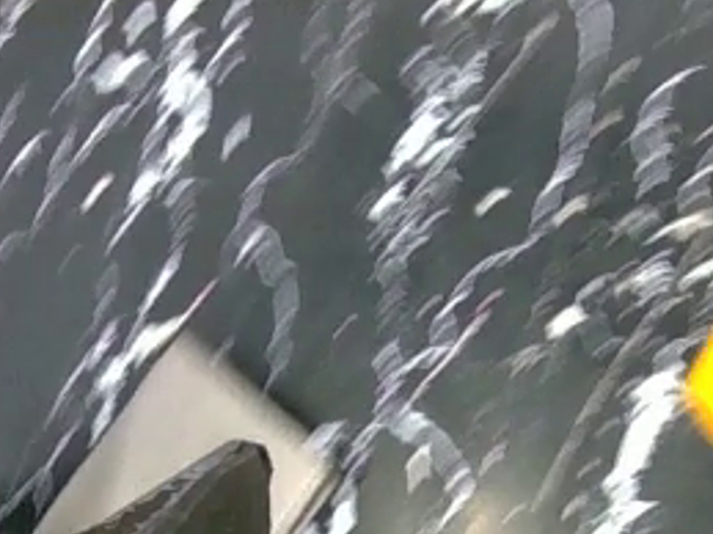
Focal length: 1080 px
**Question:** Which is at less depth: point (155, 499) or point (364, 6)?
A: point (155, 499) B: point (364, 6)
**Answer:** A: point (155, 499)

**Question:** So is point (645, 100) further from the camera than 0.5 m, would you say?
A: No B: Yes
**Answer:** A: No

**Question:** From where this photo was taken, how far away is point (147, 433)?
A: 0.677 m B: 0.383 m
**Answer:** B: 0.383 m

